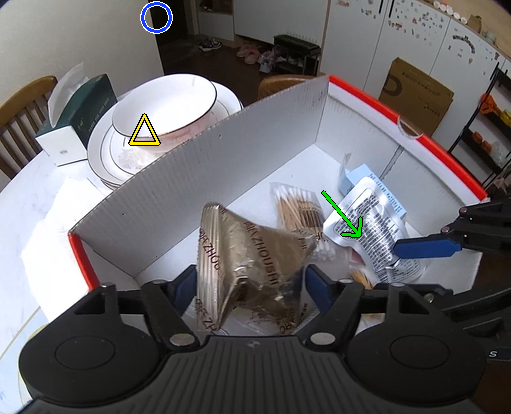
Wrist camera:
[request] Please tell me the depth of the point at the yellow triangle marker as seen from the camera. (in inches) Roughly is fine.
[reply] 9
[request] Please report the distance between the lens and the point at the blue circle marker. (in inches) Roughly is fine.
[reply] 71
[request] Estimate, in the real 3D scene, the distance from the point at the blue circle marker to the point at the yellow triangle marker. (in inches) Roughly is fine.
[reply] 108
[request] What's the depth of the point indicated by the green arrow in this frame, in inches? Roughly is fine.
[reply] 8
